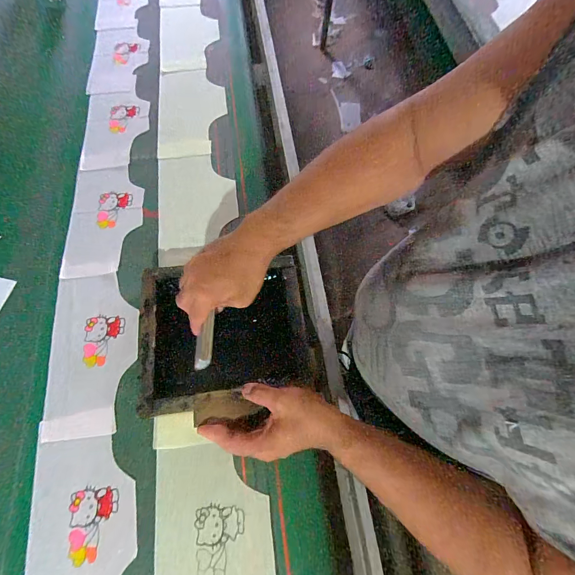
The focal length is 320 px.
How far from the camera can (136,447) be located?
44.4 cm

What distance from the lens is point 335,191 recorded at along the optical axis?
14.96 inches

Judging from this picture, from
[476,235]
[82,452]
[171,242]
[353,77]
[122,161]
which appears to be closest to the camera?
[476,235]

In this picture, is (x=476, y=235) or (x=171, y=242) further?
(x=171, y=242)

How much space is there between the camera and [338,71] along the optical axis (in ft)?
7.473

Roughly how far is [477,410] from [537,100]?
0.239m

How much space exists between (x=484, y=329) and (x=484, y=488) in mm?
171

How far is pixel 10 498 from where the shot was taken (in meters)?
0.480

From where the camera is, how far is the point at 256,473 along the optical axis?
45.4cm

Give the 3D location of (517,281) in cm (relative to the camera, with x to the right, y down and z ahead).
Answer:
(16.1, -0.5, 24.6)

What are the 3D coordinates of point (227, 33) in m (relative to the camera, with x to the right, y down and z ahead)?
(-0.165, -0.678, 0.839)

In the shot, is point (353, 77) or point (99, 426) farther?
point (353, 77)

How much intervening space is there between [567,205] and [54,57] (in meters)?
1.927

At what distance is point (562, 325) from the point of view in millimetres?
226

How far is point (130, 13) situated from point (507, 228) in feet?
3.684

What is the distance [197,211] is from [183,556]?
541mm

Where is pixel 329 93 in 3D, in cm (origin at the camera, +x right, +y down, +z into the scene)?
(28.0, -138.5, 232.0)

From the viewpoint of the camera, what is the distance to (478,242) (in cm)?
27.8

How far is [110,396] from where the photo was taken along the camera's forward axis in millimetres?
470

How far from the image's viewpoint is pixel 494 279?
0.261 m

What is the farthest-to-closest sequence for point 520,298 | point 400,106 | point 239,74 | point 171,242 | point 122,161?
point 239,74, point 122,161, point 171,242, point 400,106, point 520,298

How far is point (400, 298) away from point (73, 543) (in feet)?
1.700

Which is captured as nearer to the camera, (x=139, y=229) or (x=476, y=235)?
(x=476, y=235)
